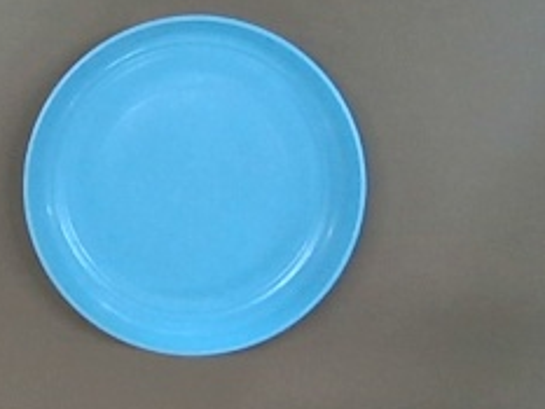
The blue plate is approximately 19.9 cm in width.
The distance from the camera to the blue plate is 54.1 cm.
